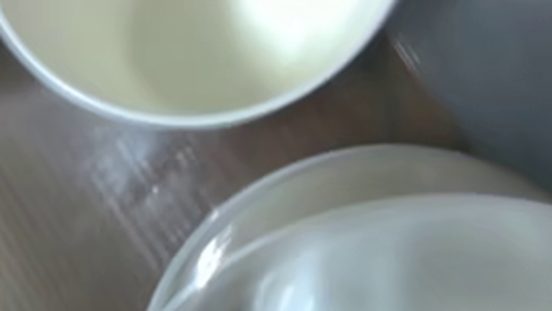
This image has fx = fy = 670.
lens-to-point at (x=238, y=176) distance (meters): 0.20
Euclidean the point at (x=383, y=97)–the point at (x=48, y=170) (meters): 0.10
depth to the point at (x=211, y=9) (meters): 0.20
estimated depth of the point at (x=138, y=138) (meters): 0.20
